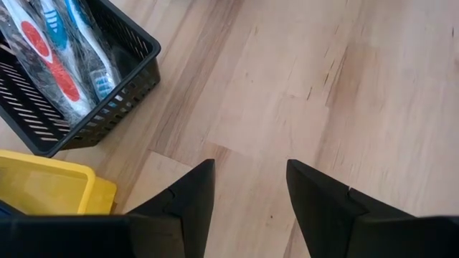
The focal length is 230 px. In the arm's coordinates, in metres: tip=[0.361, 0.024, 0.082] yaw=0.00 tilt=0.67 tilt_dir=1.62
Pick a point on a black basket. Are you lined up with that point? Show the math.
Black basket: at (31, 115)
Going straight down, the gripper lands at: (248, 187)
Gap right in the image ~ -0.167 m
Gap up in the image ~ 0.051 m
Image right, in the arm's axes = (cos(yaw), sin(yaw)) = (cos(0.00), sin(0.00)) = (1.000, 0.000)
Image up, in the arm's axes = (-sin(yaw), cos(yaw)) = (0.000, 1.000)
Move = gap right * image right + gap up * image up = -0.167 * (1.000, 0.000) + 0.051 * (0.000, 1.000) = (-0.167, 0.051) m
Target = tip + move = (0.361, 0.024) + (-0.167, 0.051) = (0.194, 0.075) m
Length of the move = sqrt((-0.167)**2 + 0.051**2) = 0.175 m
Lined up (within 0.02 m)? 0.175 >= 0.02, so no
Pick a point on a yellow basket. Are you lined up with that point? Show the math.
Yellow basket: at (48, 186)
Going straight down, the gripper lands at: (248, 187)
Gap right in the image ~ -0.172 m
Gap up in the image ~ 0.001 m
Image right, in the arm's axes = (cos(yaw), sin(yaw)) = (cos(0.00), sin(0.00)) = (1.000, 0.000)
Image up, in the arm's axes = (-sin(yaw), cos(yaw)) = (0.000, 1.000)
Move = gap right * image right + gap up * image up = -0.172 * (1.000, 0.000) + 0.001 * (0.000, 1.000) = (-0.172, 0.001) m
Target = tip + move = (0.361, 0.024) + (-0.172, 0.001) = (0.189, 0.025) m
Length of the move = sqrt((-0.172)**2 + 0.001**2) = 0.172 m
Lined up (within 0.02 m)? 0.172 >= 0.02, so no
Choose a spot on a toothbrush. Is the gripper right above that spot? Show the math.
Toothbrush: at (31, 32)
Going straight down, the gripper lands at: (248, 187)
Gap right in the image ~ -0.165 m
Gap up in the image ~ 0.111 m
Image right, in the arm's axes = (cos(yaw), sin(yaw)) = (cos(0.00), sin(0.00)) = (1.000, 0.000)
Image up, in the arm's axes = (-sin(yaw), cos(yaw)) = (0.000, 1.000)
Move = gap right * image right + gap up * image up = -0.165 * (1.000, 0.000) + 0.111 * (0.000, 1.000) = (-0.165, 0.111) m
Target = tip + move = (0.361, 0.024) + (-0.165, 0.111) = (0.196, 0.135) m
Length of the move = sqrt((-0.165)**2 + 0.111**2) = 0.199 m
Lined up (within 0.02 m)? 0.199 >= 0.02, so no
